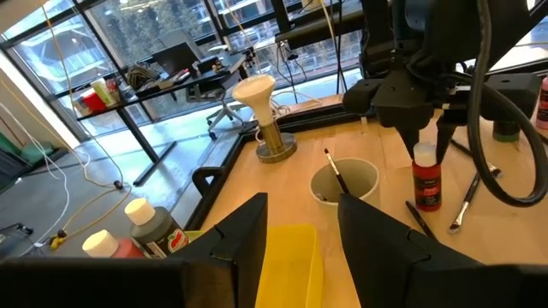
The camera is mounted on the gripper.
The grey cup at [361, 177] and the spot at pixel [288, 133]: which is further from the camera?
the spot at pixel [288, 133]
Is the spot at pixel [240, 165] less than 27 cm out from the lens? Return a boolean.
false
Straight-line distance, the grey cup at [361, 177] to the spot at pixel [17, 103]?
approx. 520.6 cm
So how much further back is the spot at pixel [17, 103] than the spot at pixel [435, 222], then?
approx. 350.4 cm
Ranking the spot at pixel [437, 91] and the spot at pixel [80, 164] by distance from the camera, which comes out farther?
the spot at pixel [80, 164]
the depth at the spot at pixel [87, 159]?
approx. 383.6 cm
